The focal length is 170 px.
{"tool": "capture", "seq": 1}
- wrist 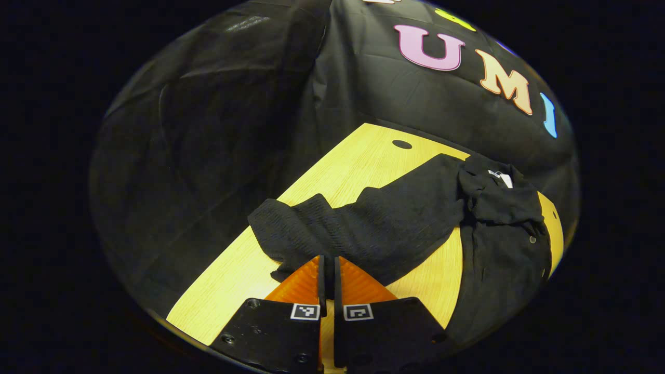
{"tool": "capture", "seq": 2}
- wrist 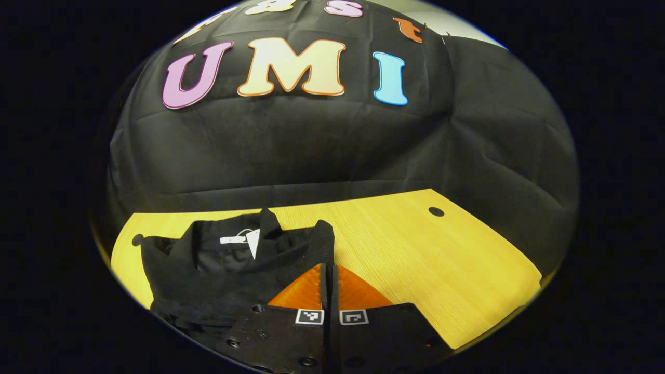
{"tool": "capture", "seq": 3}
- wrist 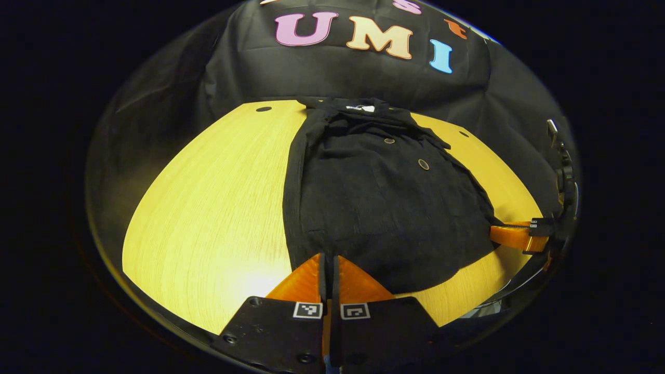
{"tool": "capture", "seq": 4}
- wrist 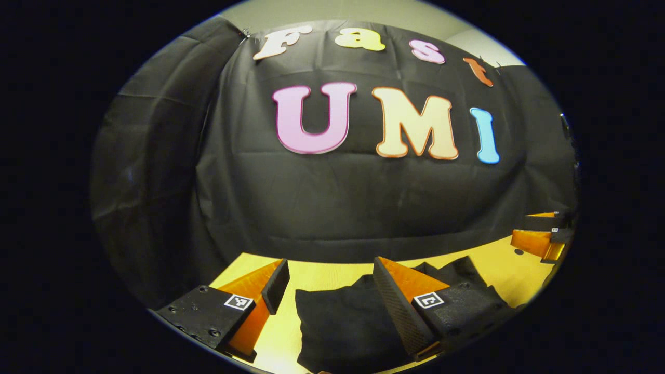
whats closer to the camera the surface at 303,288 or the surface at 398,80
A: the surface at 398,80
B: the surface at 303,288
B
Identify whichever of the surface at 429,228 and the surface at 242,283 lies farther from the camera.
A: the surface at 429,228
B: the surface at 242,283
A
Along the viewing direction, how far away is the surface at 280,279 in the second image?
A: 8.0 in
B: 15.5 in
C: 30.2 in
A
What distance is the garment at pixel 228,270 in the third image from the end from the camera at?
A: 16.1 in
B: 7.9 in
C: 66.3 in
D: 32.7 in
B
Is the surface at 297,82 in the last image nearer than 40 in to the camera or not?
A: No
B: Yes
B
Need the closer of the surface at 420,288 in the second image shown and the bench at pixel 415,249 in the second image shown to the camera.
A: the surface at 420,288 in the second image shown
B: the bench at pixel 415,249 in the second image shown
A
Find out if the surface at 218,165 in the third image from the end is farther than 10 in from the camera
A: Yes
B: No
A
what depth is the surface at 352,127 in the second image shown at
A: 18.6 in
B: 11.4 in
A
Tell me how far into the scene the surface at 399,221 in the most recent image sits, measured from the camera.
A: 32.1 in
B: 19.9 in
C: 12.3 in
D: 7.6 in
B
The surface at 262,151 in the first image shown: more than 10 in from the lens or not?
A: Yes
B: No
A
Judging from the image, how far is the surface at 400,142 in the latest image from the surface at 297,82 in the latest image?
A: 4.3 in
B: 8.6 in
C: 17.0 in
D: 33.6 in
C
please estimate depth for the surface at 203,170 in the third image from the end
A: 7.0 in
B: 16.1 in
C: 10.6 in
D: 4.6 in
B
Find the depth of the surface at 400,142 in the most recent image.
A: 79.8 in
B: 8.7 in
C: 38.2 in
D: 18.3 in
D
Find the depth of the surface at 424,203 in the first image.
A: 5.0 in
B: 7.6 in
B
